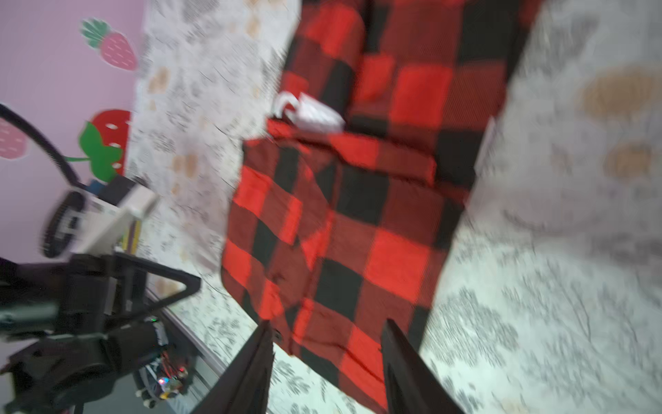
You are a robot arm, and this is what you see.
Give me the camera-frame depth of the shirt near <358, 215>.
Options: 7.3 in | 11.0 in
7.3 in

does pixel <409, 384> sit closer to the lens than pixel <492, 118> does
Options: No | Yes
Yes

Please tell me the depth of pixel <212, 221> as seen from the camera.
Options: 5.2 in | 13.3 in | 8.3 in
13.3 in

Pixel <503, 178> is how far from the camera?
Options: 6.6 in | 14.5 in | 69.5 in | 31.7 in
6.6 in

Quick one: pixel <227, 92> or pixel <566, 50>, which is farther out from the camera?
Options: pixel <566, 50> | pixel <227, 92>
pixel <227, 92>

